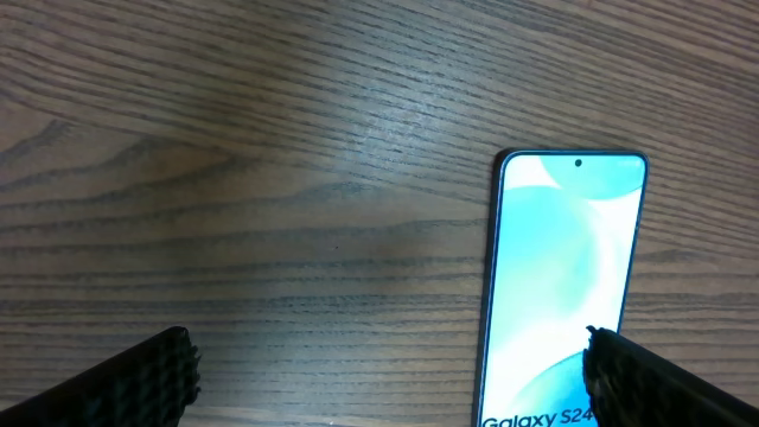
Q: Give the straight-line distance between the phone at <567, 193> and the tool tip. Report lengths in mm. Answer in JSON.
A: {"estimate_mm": 125}
